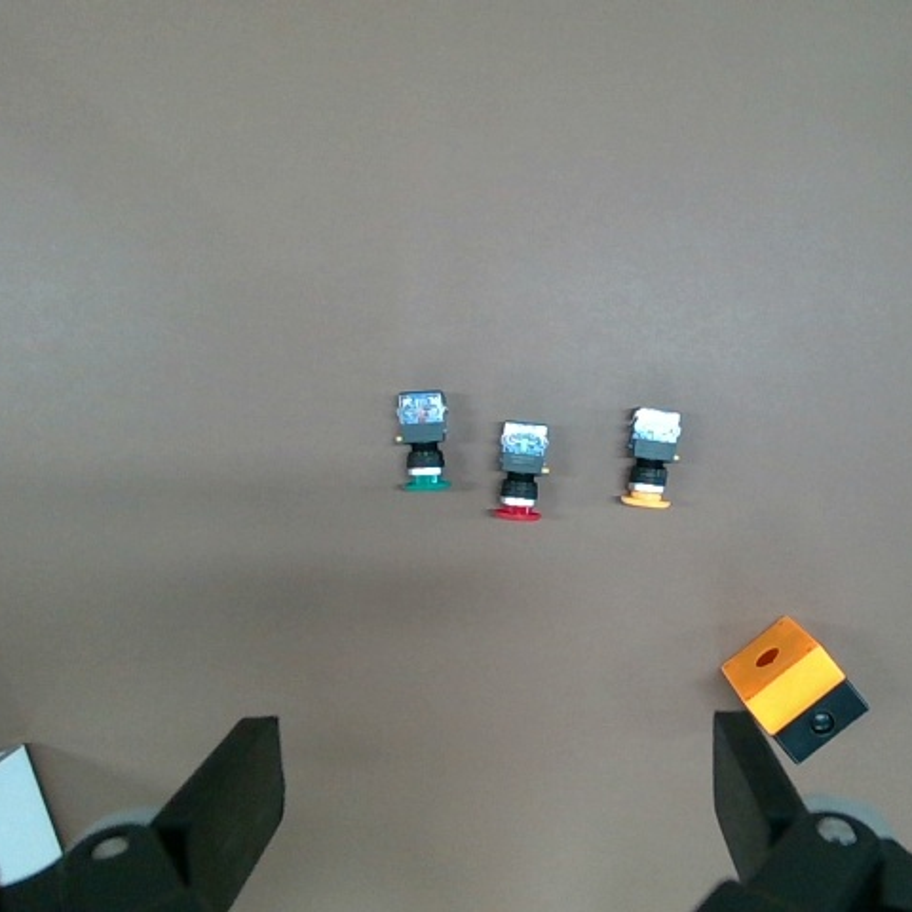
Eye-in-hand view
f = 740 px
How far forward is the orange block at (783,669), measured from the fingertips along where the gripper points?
14.5 inches
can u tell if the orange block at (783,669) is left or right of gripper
right
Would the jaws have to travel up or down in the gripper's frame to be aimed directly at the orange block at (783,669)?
down
